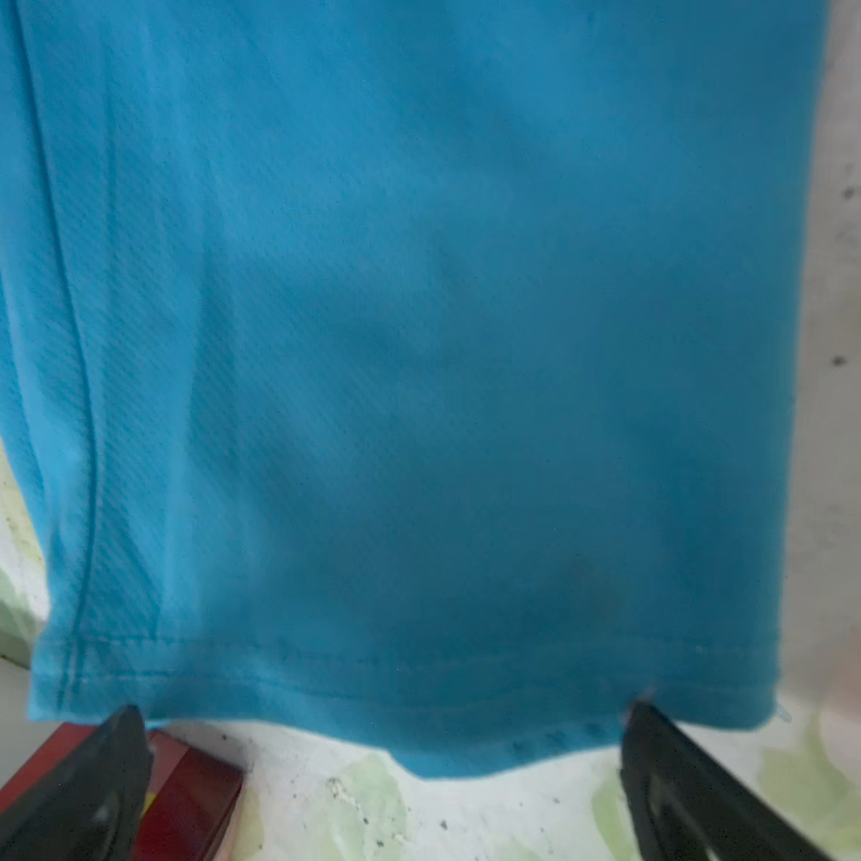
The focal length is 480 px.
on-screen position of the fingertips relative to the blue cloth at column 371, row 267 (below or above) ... below
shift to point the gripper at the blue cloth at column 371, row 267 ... 0.00 meters left / 0.08 meters up
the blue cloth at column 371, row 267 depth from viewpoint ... 0.09 meters
